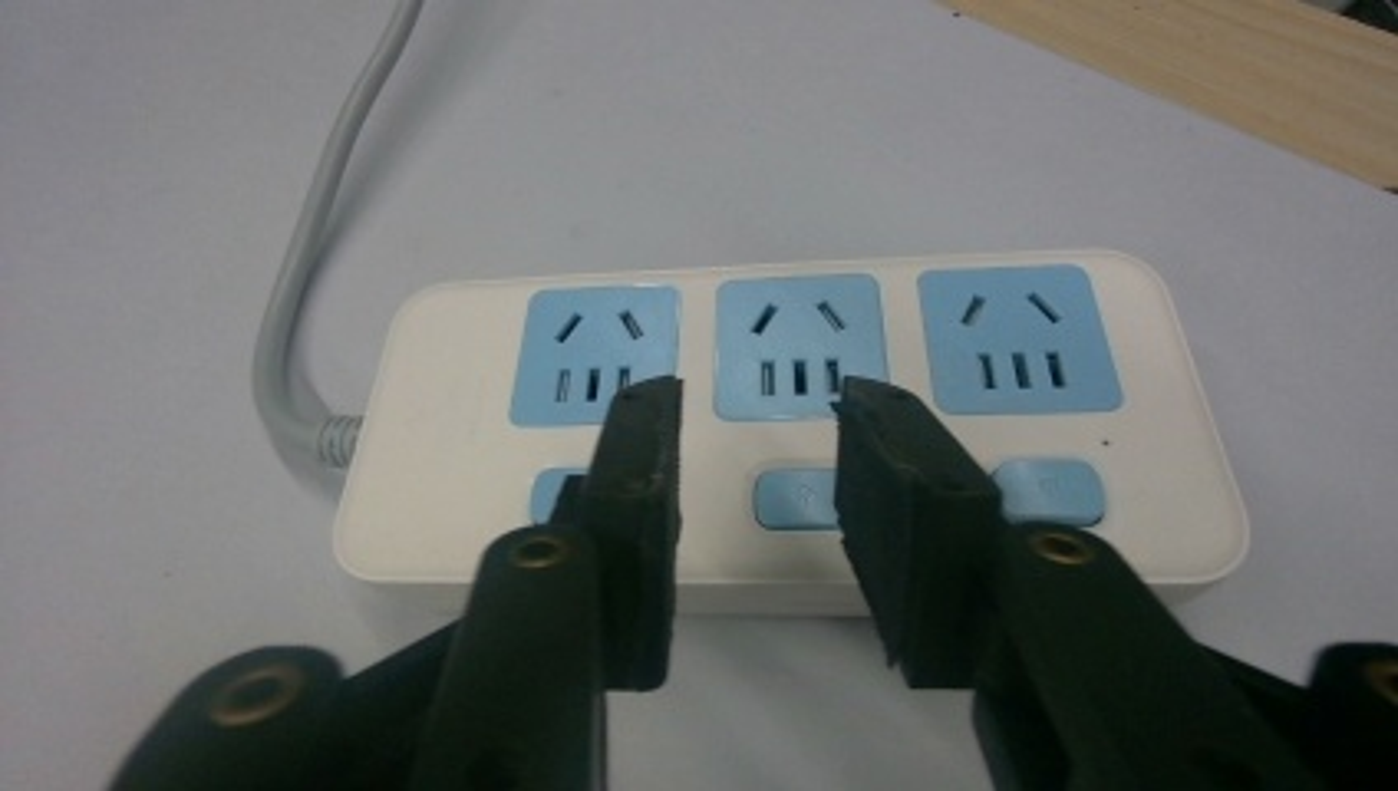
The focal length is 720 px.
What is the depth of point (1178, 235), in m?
0.180
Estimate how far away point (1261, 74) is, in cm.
21.1
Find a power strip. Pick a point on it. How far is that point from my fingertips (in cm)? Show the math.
Where the fingertips would meet: pixel (754, 436), depth: about 11.2 cm
Power strip: pixel (1030, 337), depth: about 13.9 cm
Ahead = object depth - fingertip depth = 13.9 - 11.2 = 2.7 cm
Right of the fingertips: about 5.6 cm
Down from the fingertips: about -1.8 cm
Straight-line distance = sqrt(ahead^2 + right^2 + down^2) = sqrt(2.7^2 + 5.6^2 + (-1.8)^2) = 6.5 cm
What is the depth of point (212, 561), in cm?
17.1
